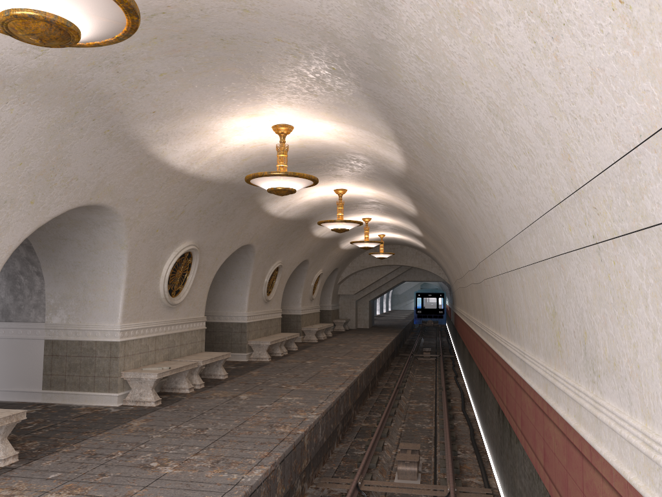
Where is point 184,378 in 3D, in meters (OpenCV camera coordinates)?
(-2.55, 2.26, 9.99)

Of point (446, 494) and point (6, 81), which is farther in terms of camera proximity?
point (446, 494)

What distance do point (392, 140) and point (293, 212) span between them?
22.9ft

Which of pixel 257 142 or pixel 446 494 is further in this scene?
pixel 257 142

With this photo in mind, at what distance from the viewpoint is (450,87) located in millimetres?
3675

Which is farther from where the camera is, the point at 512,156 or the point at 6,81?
the point at 6,81

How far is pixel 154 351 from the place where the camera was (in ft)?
32.4

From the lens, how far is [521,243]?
14.3 feet

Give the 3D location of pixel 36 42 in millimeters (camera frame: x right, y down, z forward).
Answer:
(-1569, -1097, 3054)

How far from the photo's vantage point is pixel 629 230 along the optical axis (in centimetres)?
205

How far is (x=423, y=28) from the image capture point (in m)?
3.24

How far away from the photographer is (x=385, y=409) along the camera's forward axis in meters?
12.6

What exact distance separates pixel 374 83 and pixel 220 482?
3.87 m

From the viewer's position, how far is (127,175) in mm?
7418

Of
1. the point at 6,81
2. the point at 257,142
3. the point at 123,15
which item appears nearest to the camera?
the point at 123,15

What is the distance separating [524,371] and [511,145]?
2.68 meters

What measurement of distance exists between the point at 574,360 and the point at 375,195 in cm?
978

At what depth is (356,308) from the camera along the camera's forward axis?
2880 cm

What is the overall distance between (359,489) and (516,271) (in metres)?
4.27

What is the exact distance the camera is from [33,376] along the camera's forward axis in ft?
29.5

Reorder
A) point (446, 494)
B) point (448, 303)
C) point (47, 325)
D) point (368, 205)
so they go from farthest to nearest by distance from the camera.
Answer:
point (448, 303) > point (368, 205) > point (47, 325) > point (446, 494)

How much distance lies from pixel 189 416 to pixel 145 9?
5500mm

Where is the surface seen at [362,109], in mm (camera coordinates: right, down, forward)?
(341, -1514, 6232)
